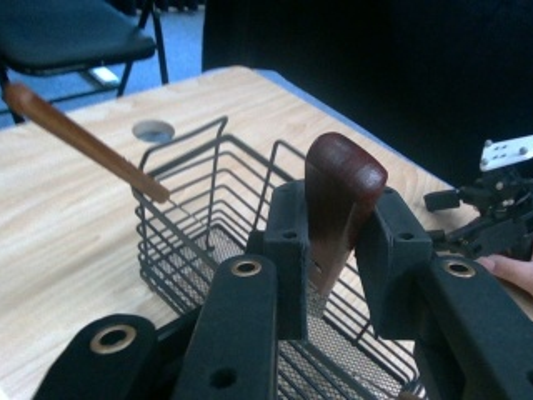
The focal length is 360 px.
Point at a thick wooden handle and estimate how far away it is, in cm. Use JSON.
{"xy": [24, 102], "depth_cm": 13.9}
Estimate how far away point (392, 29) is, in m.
1.232
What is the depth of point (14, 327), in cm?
25.5
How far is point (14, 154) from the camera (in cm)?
37.2
